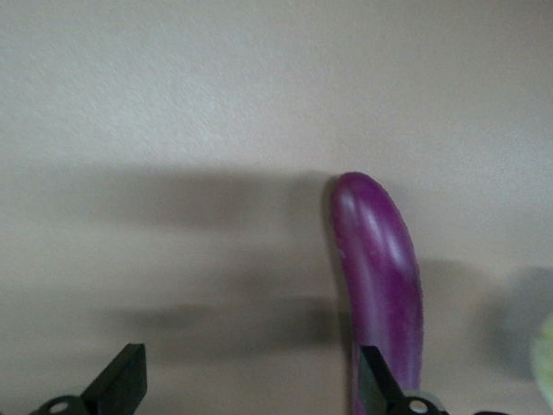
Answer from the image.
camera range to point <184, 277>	0.200 m
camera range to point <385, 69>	0.203 m
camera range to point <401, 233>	0.183 m
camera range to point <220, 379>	0.213 m
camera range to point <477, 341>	0.245 m
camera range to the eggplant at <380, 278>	0.181 m
